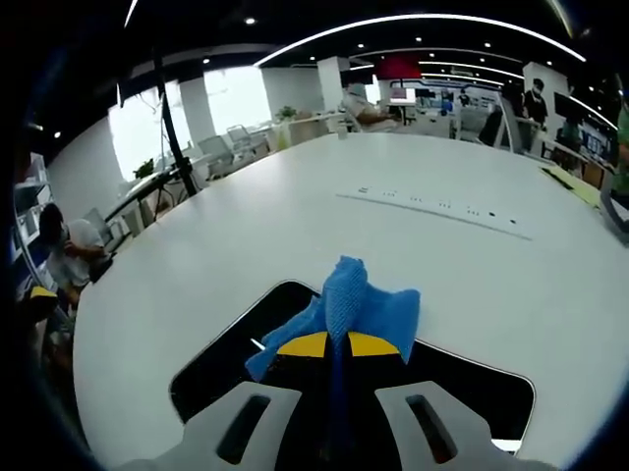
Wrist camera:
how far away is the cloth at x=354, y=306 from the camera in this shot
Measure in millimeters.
120 millimeters.
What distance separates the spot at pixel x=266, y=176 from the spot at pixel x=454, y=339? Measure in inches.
20.0 inches.
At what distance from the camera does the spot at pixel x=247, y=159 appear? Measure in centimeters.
310.0 centimeters.
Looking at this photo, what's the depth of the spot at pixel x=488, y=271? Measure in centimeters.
15.0 centimeters.
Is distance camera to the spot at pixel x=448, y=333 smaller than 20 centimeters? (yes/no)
Yes.
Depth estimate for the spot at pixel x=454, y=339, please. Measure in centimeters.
11.4 centimeters.
